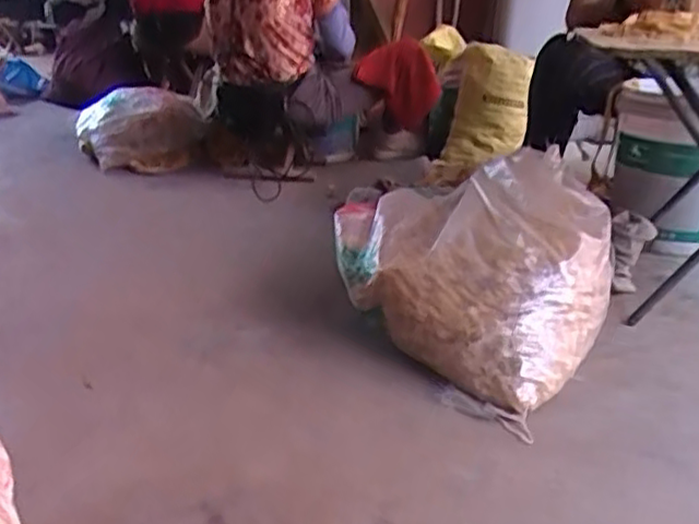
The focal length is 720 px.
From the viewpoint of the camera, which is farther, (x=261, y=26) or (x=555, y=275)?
(x=261, y=26)

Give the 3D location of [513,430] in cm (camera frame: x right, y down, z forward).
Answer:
(23.5, 24.1, 103.3)

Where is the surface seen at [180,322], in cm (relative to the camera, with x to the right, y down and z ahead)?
(-32.9, 11.8, 140.9)

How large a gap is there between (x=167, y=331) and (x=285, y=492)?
20.88 inches

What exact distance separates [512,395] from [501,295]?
160 millimetres

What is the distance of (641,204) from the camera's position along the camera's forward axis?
5.494ft

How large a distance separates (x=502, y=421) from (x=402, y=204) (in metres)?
0.497

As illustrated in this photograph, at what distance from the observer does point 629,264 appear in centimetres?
157.5

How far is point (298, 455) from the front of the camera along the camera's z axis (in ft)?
3.260

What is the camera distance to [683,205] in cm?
155.2

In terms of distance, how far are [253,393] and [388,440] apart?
245mm

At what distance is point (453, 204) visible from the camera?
4.453ft

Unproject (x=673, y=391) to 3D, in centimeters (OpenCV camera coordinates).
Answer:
(51.0, 20.4, 113.7)

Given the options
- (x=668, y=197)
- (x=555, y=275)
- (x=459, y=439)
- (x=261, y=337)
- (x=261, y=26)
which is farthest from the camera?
(x=261, y=26)

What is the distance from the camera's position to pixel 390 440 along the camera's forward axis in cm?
101.9

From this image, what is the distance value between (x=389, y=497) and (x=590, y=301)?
1.574 ft

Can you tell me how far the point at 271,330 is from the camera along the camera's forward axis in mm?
1358

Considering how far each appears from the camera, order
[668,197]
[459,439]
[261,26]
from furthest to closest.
1. [261,26]
2. [668,197]
3. [459,439]

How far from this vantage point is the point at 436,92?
2347mm

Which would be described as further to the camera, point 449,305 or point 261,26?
point 261,26

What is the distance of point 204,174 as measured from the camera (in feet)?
7.786

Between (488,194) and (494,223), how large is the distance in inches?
3.46

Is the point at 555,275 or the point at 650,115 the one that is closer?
the point at 555,275
